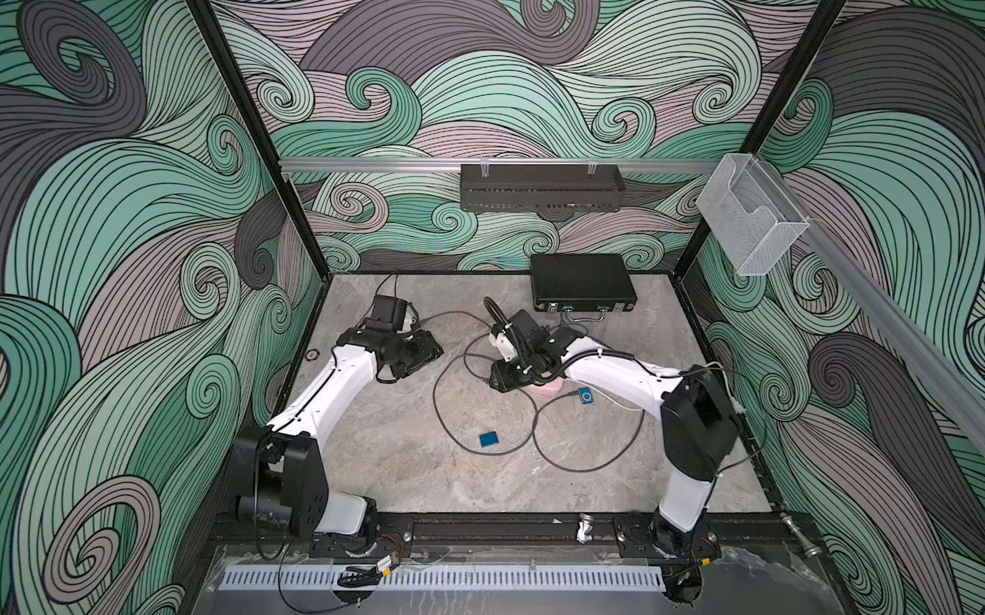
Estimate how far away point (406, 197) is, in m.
1.064
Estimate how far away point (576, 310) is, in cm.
111.1
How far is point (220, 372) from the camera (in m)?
0.799
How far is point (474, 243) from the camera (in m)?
1.188
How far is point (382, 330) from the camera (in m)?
0.671
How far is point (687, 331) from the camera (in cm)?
109.0
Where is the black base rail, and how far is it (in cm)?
(622, 535), 74.0 cm
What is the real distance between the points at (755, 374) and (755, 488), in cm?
27.2
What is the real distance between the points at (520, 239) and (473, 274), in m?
0.194
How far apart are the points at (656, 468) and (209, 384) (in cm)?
97.9
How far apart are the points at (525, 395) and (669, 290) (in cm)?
60.7
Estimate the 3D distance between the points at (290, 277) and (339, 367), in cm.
66.0
